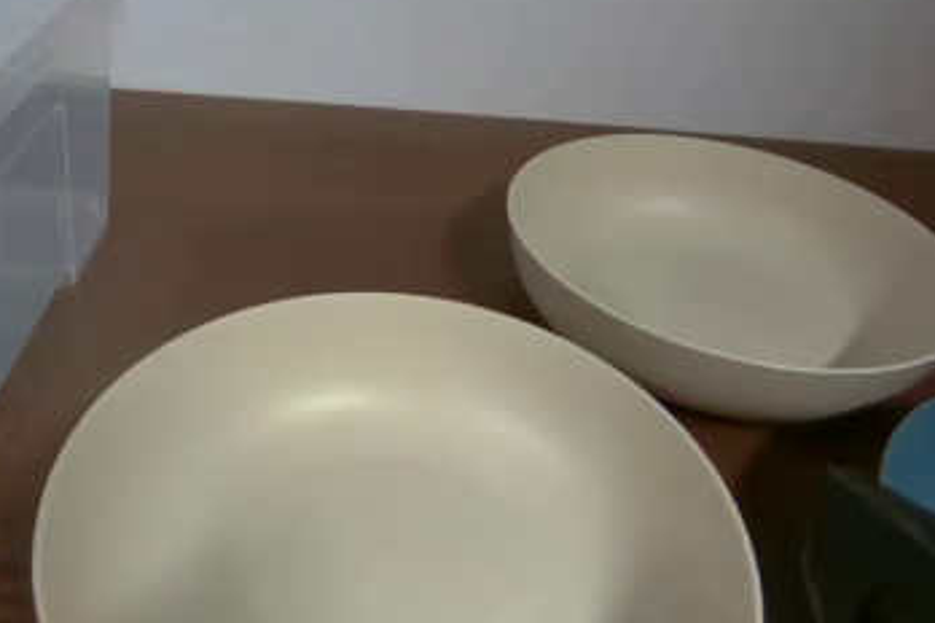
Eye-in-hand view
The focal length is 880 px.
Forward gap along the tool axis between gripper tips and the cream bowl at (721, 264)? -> Around 339 mm to go.
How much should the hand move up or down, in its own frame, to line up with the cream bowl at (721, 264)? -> The gripper should go 151 mm down.
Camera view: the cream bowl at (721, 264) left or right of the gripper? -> Right, as far as I can tell.
